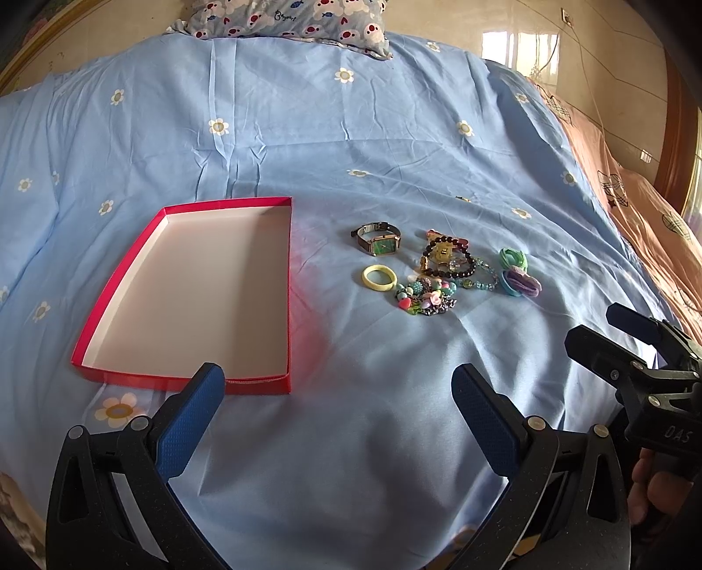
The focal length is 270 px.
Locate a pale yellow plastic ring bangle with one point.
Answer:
(380, 279)

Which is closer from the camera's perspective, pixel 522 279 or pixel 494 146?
pixel 522 279

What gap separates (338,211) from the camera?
395 mm

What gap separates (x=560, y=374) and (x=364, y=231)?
0.291 meters

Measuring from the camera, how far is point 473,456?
0.136 m

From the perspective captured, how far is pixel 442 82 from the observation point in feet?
1.732

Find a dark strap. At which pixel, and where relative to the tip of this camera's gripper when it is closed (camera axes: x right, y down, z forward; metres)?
(376, 239), offset (0.045, -0.092, 0.182)

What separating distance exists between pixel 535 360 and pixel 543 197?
0.559 metres

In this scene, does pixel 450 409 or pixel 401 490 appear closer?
pixel 401 490

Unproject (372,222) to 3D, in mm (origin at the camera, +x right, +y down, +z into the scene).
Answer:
(48, -95, 376)

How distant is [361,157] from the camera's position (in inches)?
20.92

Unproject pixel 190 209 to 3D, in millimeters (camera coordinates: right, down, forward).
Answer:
(-228, -121, 359)

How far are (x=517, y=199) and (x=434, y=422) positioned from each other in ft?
1.871

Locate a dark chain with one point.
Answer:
(440, 310)

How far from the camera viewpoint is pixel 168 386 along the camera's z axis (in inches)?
6.62

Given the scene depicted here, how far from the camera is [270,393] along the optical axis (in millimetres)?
182

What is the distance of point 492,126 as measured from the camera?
563 millimetres

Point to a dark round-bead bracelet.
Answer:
(450, 259)

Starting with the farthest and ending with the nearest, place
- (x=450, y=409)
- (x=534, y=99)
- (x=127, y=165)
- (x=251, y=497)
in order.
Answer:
(x=534, y=99) → (x=127, y=165) → (x=450, y=409) → (x=251, y=497)

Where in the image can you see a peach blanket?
(650, 211)

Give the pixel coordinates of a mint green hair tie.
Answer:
(513, 258)

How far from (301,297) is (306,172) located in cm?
33.5

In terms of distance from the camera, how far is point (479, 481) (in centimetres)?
12.2
